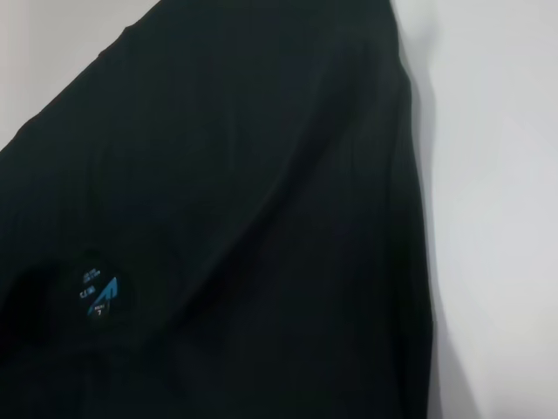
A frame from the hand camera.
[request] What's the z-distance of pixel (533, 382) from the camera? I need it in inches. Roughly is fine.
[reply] ~9 inches.
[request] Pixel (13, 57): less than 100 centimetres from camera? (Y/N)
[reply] Y.
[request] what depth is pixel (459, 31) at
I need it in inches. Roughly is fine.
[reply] ~13 inches.
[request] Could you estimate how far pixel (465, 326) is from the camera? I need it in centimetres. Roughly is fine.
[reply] ~26 centimetres.
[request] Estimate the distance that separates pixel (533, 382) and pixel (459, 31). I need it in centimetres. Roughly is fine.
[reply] ~20 centimetres.
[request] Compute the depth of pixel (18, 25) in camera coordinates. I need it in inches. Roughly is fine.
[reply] ~30 inches.
